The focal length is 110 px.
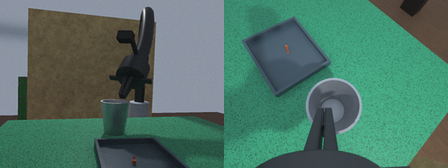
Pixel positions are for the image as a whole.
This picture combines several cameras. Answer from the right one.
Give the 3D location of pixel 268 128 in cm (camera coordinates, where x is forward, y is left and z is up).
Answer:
(19.7, 11.6, -7.6)

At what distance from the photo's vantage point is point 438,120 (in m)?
0.22

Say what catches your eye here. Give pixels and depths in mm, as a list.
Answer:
- tray [283,62]: 236 mm
- bolt [286,48]: 242 mm
- cup [336,100]: 217 mm

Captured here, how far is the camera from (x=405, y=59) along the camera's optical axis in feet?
0.86

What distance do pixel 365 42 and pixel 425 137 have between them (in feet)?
0.73

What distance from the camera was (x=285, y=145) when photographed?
0.624 feet

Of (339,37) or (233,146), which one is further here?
(339,37)

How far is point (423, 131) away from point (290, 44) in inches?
12.40

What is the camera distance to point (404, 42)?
10.95 inches

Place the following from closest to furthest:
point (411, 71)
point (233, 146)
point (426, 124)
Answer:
1. point (233, 146)
2. point (426, 124)
3. point (411, 71)

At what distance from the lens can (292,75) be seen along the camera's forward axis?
22.8cm

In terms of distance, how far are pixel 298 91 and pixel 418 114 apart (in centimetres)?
23.5

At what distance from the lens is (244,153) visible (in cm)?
18.3

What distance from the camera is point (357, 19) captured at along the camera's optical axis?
0.29 m

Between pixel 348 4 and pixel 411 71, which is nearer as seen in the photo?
pixel 411 71

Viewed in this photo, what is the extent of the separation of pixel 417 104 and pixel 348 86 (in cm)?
16.6

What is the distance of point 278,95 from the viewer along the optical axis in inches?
8.23

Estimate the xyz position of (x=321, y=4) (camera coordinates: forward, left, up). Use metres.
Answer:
(0.301, 0.039, 0.208)
